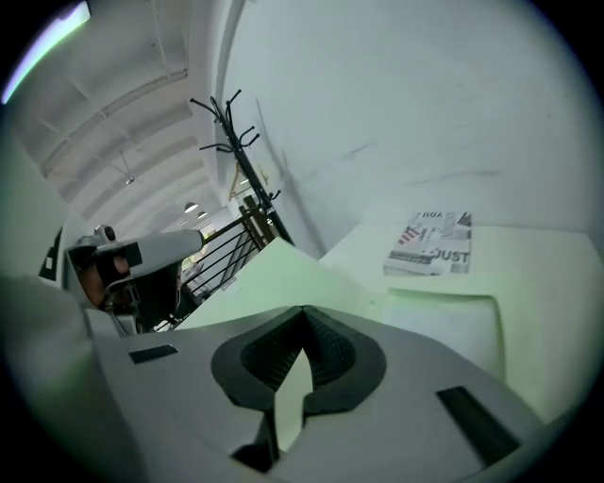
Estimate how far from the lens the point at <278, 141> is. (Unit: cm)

Somewhere near 73.1 centimeters.

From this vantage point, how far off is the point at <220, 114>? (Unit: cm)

The depth is 57.6 centimeters.

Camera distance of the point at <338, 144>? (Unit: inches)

The point at <338, 144> sits about 18.7 inches away.

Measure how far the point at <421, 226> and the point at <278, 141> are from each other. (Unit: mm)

That's roughly 808 millimeters.

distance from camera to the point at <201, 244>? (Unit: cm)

Depth: 12.9 centimeters.

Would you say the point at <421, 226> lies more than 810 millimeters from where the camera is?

No.

